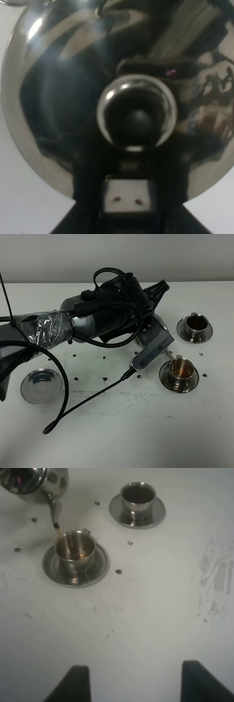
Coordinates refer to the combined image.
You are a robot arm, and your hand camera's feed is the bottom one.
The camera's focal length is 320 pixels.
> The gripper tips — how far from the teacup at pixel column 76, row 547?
roughly 37.7 cm
